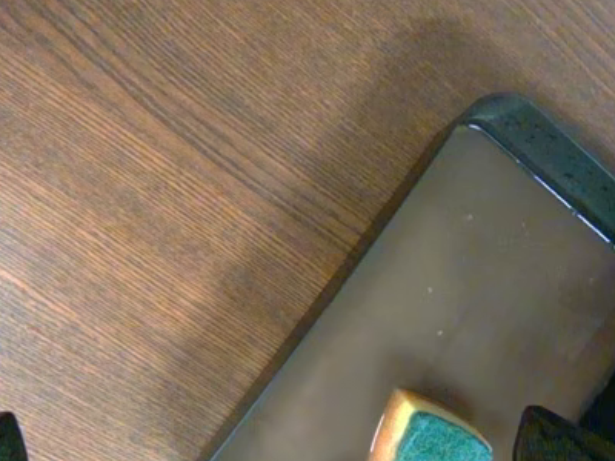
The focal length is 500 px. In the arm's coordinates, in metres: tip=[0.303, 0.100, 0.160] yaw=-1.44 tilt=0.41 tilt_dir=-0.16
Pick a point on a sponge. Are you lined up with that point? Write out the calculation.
Sponge: at (431, 451)
Spot straight below the gripper: (231, 304)
Offset right in the picture ≈ 0.101 m
Offset up in the picture ≈ -0.071 m
Picture right, in the arm's axes = (cos(yaw), sin(yaw)) = (cos(-1.44), sin(-1.44)) = (0.130, -0.991)
Picture up, in the arm's axes = (-sin(yaw), cos(yaw)) = (0.991, 0.130)
Move = offset right × picture right + offset up × picture up = 0.101 × (0.130, -0.991) + (-0.071) × (0.991, 0.130) = (-0.057, -0.109) m
Target = tip + move = (0.303, 0.100) + (-0.057, -0.109) = (0.246, -0.009) m
Length of the move = √((-0.057)² + (-0.109)²) = 0.123 m
Lined up (within 0.02 m)? 0.123 ≥ 0.02, so no
